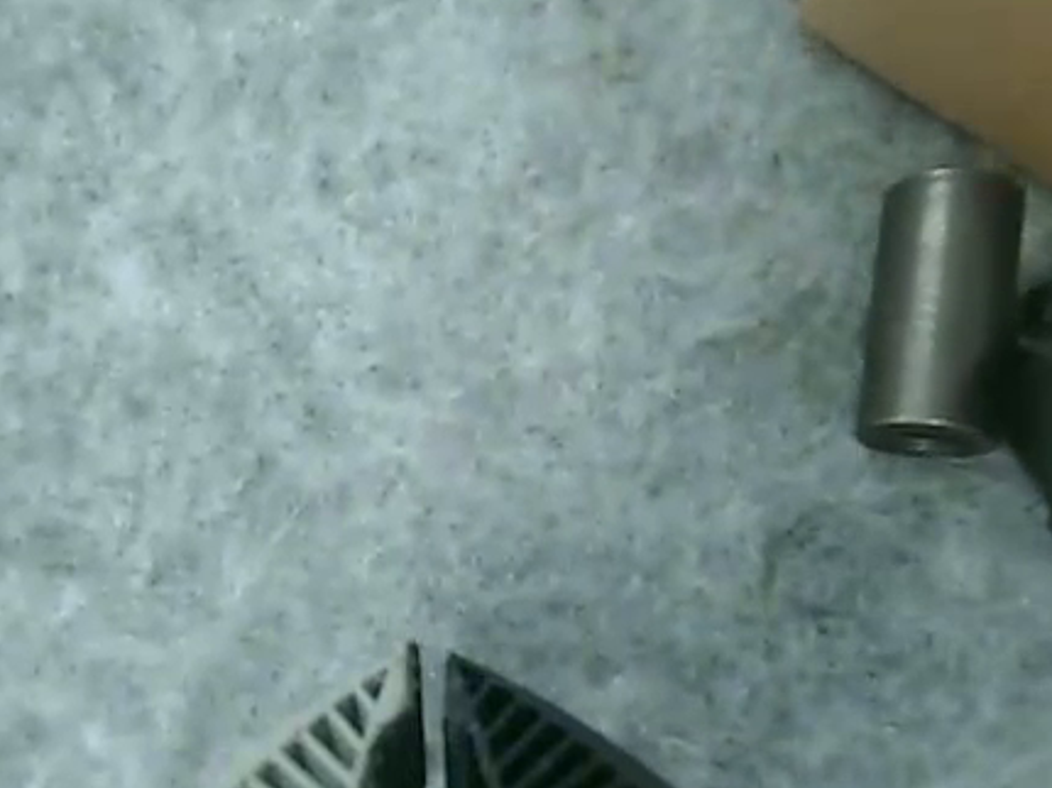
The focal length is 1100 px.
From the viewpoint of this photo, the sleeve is 6 inches away.
